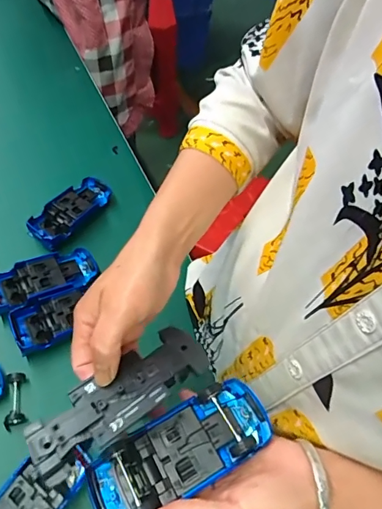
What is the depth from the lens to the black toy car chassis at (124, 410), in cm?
28.6
